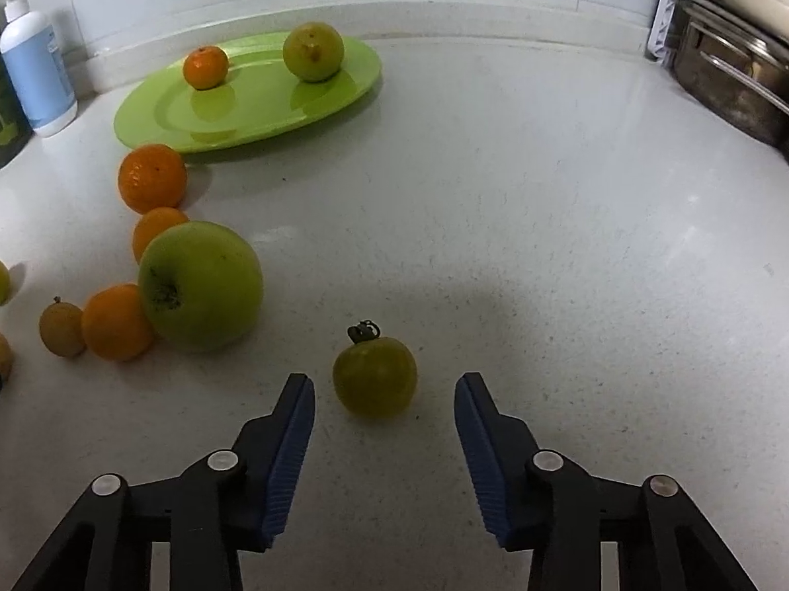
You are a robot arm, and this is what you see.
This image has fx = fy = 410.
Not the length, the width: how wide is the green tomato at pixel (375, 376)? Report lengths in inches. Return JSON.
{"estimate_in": 1.1}
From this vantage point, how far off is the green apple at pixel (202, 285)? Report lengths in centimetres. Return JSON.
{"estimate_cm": 12.9}
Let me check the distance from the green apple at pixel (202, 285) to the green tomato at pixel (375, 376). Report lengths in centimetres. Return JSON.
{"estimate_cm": 6.5}
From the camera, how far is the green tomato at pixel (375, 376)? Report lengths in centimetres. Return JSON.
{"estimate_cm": 12.7}
